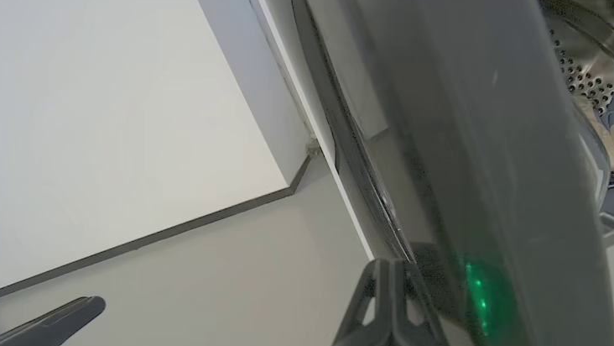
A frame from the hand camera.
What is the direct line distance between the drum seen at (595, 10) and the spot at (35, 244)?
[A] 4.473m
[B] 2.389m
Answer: B
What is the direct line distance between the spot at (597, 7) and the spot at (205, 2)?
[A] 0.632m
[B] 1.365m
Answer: B
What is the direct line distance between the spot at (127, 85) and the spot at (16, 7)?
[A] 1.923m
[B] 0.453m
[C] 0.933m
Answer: B
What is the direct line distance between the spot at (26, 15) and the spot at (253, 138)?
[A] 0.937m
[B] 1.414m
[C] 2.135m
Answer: A
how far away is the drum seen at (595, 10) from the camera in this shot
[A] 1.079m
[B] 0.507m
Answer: B
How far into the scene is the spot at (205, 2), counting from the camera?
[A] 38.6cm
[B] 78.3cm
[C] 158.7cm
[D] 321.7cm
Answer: C
